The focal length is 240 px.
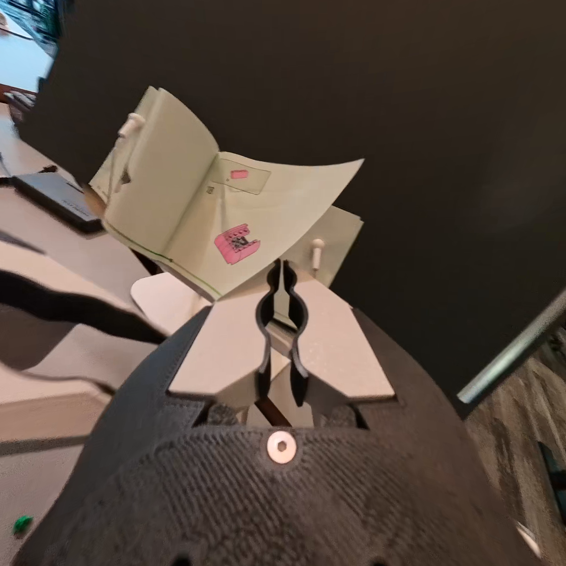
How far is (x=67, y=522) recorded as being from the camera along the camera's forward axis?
0.043 meters

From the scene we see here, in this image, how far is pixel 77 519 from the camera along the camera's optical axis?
41 mm

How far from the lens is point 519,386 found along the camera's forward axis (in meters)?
2.266

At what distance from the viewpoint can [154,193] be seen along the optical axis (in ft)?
0.570

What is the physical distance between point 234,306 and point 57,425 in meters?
0.063

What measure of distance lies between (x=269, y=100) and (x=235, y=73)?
1.47 inches

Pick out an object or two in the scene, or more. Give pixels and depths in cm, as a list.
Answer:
- instruction booklet (196,211): 19.3 cm

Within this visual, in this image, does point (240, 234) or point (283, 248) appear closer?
point (283, 248)

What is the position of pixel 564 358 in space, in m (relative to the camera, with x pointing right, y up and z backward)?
(4.190, -1.132, -3.540)

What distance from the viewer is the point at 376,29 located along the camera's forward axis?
6.48 inches

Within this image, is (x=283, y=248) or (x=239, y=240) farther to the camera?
(x=239, y=240)

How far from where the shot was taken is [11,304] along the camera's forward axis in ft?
0.309

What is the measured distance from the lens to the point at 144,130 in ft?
0.520

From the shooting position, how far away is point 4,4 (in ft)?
10.189

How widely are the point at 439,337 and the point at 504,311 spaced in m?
0.045

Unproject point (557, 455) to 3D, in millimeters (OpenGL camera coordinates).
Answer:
(2008, -1263, -1734)

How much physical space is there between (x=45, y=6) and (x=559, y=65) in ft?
18.692

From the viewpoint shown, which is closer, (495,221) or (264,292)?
(264,292)
